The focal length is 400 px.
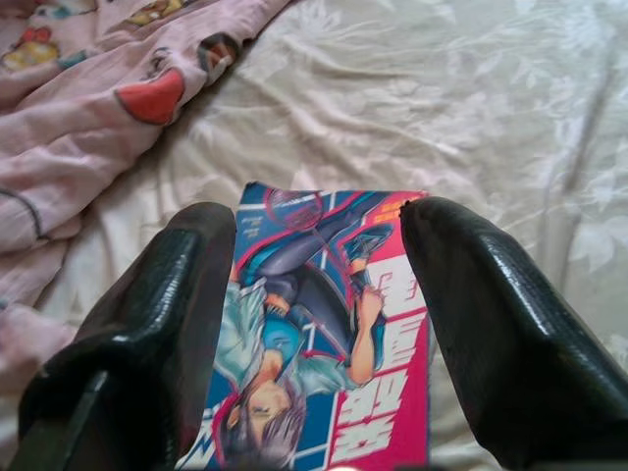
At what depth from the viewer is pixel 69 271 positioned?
1.050 feet

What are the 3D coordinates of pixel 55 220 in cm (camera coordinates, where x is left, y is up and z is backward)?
(19.9, 1.0, -31.0)

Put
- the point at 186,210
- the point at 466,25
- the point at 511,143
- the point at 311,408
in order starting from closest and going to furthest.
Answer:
the point at 186,210
the point at 311,408
the point at 511,143
the point at 466,25

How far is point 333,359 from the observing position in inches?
9.62

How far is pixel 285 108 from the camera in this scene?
0.403m

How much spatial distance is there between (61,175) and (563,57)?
0.475m

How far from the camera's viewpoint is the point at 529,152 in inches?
12.62

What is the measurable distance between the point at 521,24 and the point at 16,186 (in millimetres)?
515

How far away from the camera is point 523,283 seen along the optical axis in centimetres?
6.0

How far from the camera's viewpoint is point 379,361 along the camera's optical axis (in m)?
0.240

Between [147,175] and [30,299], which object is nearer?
[30,299]

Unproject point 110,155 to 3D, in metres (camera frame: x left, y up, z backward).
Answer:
(0.175, 0.068, -0.348)

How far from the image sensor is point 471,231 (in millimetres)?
72

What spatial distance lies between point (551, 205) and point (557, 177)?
1.20 inches

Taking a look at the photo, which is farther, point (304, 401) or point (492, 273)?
point (304, 401)

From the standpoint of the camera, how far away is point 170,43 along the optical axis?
420mm

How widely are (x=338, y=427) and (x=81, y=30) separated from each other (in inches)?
23.79

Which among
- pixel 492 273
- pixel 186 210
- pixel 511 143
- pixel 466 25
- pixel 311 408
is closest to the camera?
pixel 492 273

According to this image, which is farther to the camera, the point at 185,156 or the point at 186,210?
the point at 185,156

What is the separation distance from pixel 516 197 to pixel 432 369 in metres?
0.151

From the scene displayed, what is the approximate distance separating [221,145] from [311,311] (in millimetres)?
203

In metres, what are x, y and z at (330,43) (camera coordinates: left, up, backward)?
(-0.026, 0.224, -0.464)

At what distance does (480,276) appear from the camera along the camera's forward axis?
6.5cm
